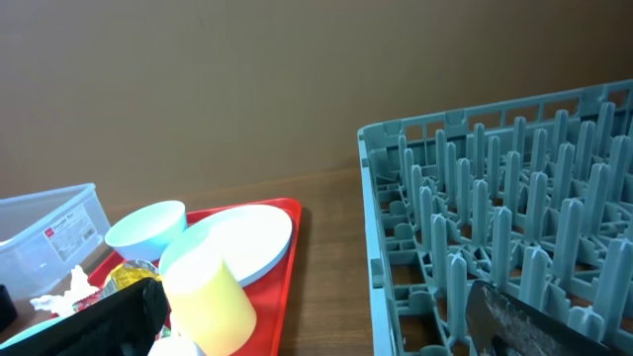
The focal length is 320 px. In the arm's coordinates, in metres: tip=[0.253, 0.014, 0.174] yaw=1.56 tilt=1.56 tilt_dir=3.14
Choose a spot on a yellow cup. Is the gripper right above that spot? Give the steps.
Yellow cup: pixel (203, 287)
Going straight down, the gripper lands: below the picture
Offset right in the picture ≈ -0.121 m
Offset up in the picture ≈ 0.138 m
Picture right, in the arm's axes = (cos(yaw), sin(yaw)) = (cos(1.56), sin(1.56)) = (0.011, 1.000)
Picture up, in the arm's axes = (-sin(yaw), cos(yaw)) = (-1.000, 0.011)
Move = offset right * picture right + offset up * picture up = -0.121 * (0.011, 1.000) + 0.138 * (-1.000, 0.011) = (-0.139, -0.119) m
Goal = tip + move = (0.253, 0.014) + (-0.139, -0.119) = (0.114, -0.105) m
Length of the move = sqrt((-0.139)^2 + (-0.119)^2) = 0.183 m
Lined up (within 0.02 m)? 0.183 >= 0.02, so no
